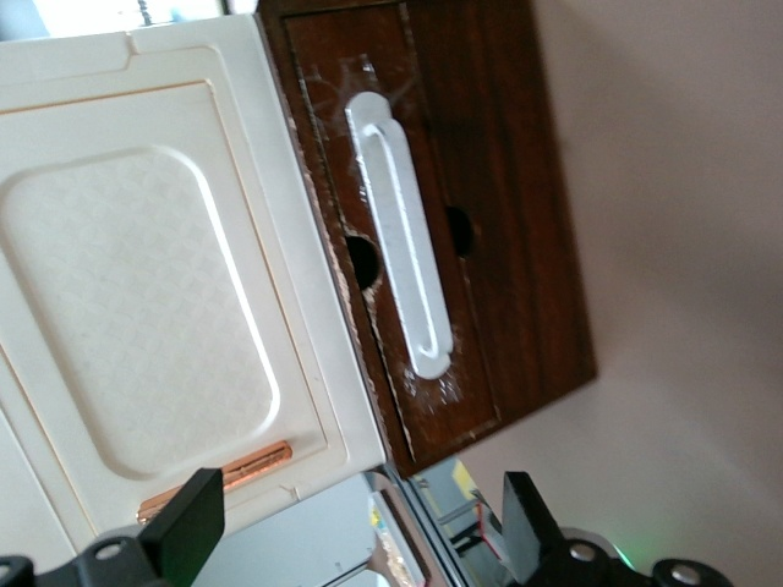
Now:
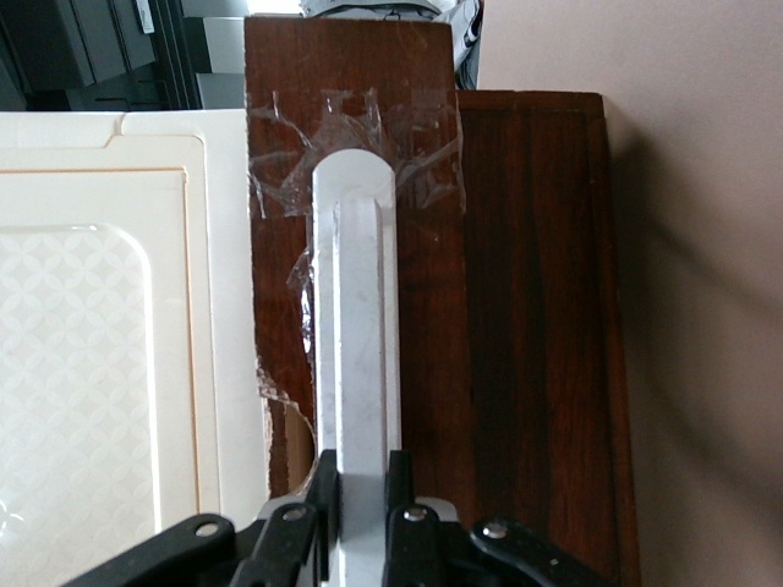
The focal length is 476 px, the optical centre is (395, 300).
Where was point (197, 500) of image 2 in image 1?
[297, 355]
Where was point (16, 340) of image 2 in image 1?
[104, 267]
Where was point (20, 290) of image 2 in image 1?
[90, 222]
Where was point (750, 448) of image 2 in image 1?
[662, 207]
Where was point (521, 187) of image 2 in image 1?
[483, 56]
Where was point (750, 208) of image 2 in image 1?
[657, 51]
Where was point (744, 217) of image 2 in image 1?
[653, 57]
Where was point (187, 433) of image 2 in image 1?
[275, 307]
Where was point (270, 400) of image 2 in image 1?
[339, 263]
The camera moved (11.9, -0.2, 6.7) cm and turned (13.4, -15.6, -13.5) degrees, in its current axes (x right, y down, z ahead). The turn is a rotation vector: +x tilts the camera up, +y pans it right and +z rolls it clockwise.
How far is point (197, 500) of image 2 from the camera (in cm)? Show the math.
Match in image 1: (297, 355)
Lens distortion: small
Without the rotation = (297, 355) rotated by (-13.4, 15.6, 13.5) degrees = (402, 460)
Shift in x = 402 - 197 = 205 px
Pixels from centre = 402 - 395 = 7 px
Depth = (focal length * move right - pixels from centre * move ahead) / shift = (476 * 11.9 - 7 * 6.7) / 205 = (5664.4 - 46.9) / 205 = 5617.5 / 205 = 27.4 cm
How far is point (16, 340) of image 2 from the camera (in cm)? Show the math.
Match in image 1: (104, 267)
Lens distortion: small
Without the rotation = (104, 267) rotated by (-13.4, 15.6, 13.5) degrees = (261, 331)
Shift in x = 261 - 16 = 245 px
Pixels from centre = 261 - 395 = -134 px
Depth = (focal length * move right - pixels from centre * move ahead) / shift = (476 * 11.9 - (-134) * 6.7) / 245 = (5664.4 - (-897.8)) / 245 = 6562.2 / 245 = 26.8 cm
